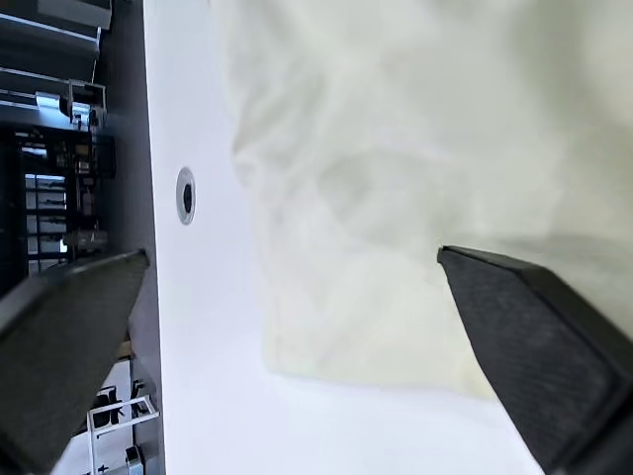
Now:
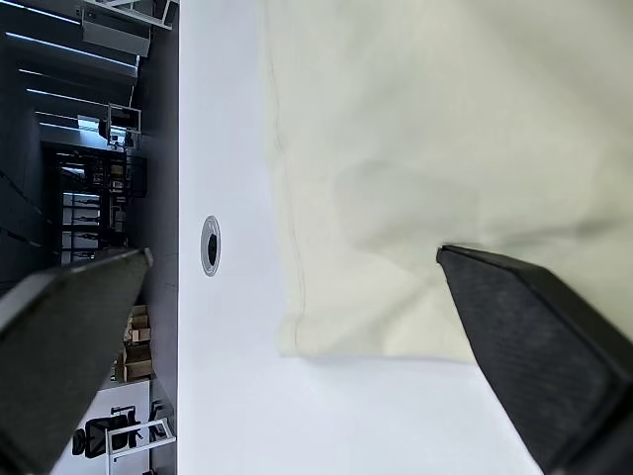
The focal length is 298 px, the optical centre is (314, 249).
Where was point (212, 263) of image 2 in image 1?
[188, 211]
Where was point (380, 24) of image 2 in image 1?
out of view
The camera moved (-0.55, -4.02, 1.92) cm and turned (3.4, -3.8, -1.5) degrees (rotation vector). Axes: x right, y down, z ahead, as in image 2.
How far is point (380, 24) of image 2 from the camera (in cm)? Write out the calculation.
Same point in image 1: out of view, so can't triangulate
Depth: about 13.0 cm
